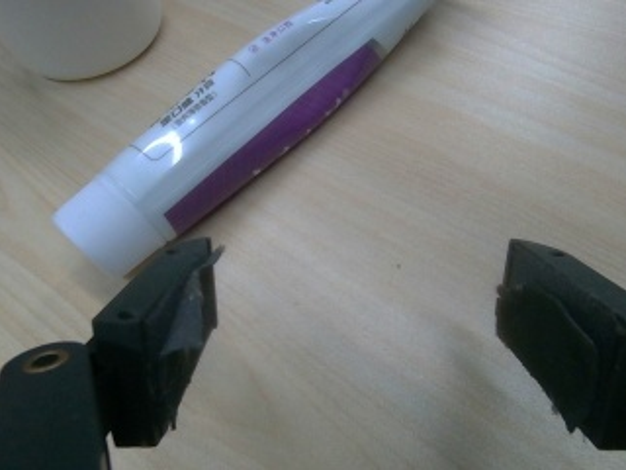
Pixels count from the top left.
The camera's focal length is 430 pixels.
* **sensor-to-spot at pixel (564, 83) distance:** 6.7 inches.
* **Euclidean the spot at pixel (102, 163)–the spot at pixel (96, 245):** 2.3 inches.
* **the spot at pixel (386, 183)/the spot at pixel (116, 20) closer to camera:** The spot at pixel (386, 183).
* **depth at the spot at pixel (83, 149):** 6.8 inches.
